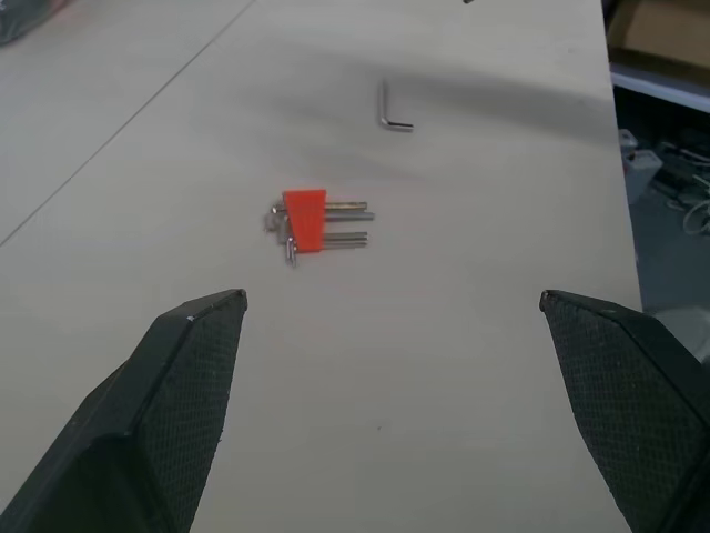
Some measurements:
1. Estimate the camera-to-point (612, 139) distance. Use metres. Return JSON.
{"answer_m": 0.387}
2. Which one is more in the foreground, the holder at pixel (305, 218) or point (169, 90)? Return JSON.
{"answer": "holder at pixel (305, 218)"}
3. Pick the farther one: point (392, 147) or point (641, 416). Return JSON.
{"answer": "point (392, 147)"}
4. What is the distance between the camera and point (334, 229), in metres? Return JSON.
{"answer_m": 0.289}
